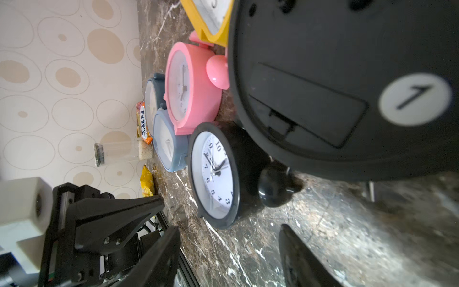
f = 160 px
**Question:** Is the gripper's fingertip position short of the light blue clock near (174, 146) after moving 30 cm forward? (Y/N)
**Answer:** N.

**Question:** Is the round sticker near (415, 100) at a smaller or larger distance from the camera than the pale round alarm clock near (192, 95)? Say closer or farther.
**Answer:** Closer.

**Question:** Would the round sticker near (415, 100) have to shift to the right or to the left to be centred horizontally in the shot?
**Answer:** Left.

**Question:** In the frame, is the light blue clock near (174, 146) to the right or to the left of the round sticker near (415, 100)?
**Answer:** Left.

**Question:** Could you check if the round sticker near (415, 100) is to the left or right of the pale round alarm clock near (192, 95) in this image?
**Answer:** Right.

